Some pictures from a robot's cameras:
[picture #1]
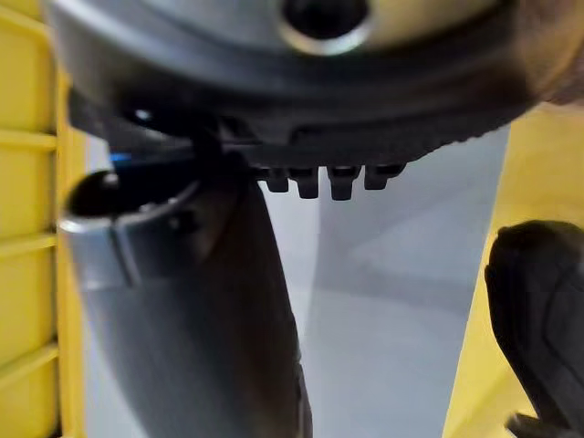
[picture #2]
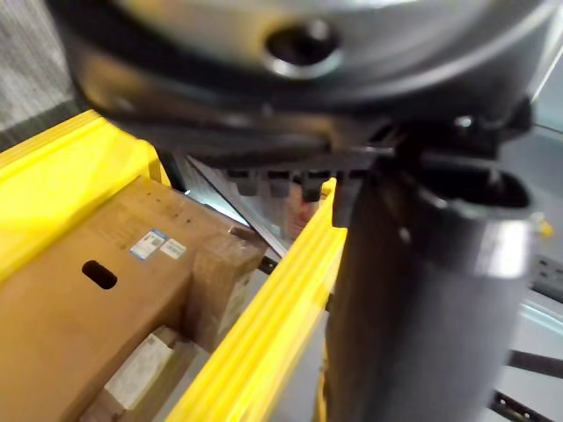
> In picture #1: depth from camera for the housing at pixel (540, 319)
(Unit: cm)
~9.6 cm
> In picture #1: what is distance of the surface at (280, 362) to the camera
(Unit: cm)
~6.5 cm
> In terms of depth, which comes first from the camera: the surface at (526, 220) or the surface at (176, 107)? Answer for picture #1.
the surface at (176, 107)
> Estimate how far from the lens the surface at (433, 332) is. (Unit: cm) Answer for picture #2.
~3.9 cm
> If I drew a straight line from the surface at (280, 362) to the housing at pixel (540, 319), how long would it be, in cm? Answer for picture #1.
~9.4 cm
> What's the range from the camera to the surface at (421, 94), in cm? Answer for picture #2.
~4.1 cm
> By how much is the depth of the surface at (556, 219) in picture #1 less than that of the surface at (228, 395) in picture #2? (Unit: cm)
11.7 cm
